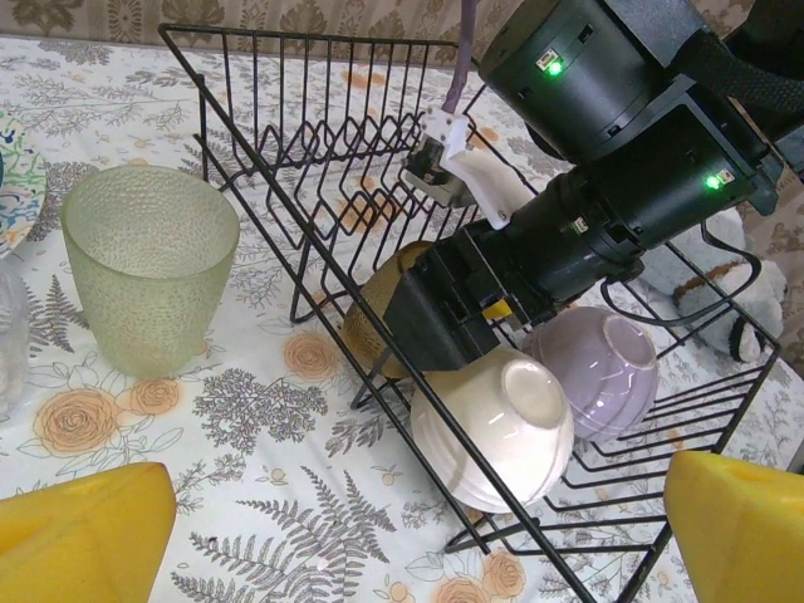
Operator: Report x, y, z in millimetres for the pale-green cup, relative to the camera, with axes x right, y down, z forward.
Robot: (-115, -8, 219)
